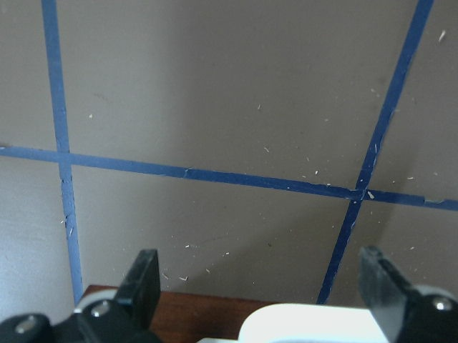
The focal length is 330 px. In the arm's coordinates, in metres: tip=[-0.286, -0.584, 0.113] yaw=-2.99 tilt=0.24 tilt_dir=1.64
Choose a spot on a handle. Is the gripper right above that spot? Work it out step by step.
Handle: pixel (315, 326)
Where the gripper would land: (254, 157)
Gap right in the image ≈ 0.033 m
Gap up in the image ≈ -0.059 m
Image right, in the arm's axes = (cos(yaw), sin(yaw)) = (cos(-2.99), sin(-2.99)) = (-0.989, -0.151)
Image up, in the arm's axes = (-sin(yaw), cos(yaw)) = (0.151, -0.989)
Move = gap right × image right + gap up × image up = 0.033 × (-0.989, -0.151) + (-0.059) × (0.151, -0.989) = (-0.042, 0.053) m
Target = tip + move = (-0.286, -0.584) + (-0.042, 0.053) = (-0.328, -0.531) m
Distance to move = √((-0.042)² + 0.053²) = 0.068 m
Lined up (within 0.02 m)? 0.068 ≥ 0.02, so no
